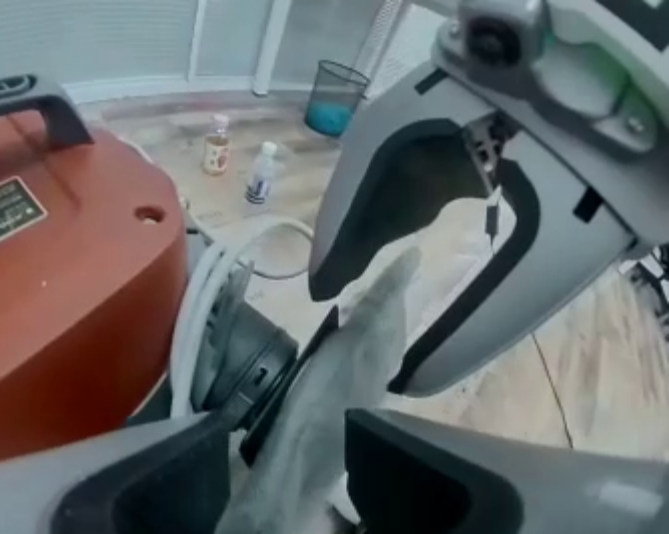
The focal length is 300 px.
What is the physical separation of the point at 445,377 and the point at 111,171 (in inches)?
6.43

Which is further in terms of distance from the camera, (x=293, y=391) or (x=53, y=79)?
(x=53, y=79)

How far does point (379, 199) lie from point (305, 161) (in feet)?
3.300

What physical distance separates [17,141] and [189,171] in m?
0.766

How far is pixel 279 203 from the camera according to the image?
0.848m

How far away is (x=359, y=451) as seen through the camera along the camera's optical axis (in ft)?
0.284

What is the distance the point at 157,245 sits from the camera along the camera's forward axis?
3.83 inches

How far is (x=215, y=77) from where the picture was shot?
115.1 cm

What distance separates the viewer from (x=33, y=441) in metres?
0.059

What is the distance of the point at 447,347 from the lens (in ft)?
0.330

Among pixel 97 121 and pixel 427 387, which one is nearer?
pixel 427 387

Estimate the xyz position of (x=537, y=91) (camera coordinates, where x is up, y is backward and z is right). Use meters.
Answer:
(0.054, -0.080, 0.065)

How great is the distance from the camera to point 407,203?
0.134 metres

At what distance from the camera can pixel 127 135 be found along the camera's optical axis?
2.568ft

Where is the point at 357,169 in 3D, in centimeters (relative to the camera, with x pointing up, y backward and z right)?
(4.1, -12.5, 1.0)

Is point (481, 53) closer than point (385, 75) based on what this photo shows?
Yes

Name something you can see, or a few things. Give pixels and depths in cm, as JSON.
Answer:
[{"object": "grey dust bag", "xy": [319, 403], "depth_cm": 12.9}]

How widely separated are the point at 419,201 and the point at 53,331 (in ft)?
0.481
